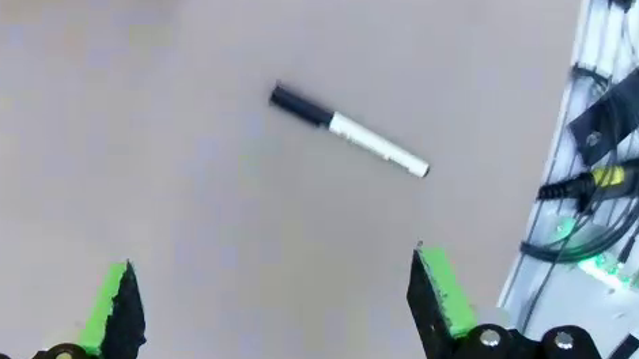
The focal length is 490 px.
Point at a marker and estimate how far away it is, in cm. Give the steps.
Pixel: (284, 98)
Edge pixels: (272, 92), (427, 170)
Span in pixels = √((427 − 272)² + (170 − 92)²) = 174 px
Real span ≈ 13.8 cm
Distance = focal length × real span / span in pixels = 490 × 13.8 / 174 = 38.9 cm
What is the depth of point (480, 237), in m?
0.377
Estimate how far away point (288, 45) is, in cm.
37.4
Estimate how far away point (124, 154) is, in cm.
38.9
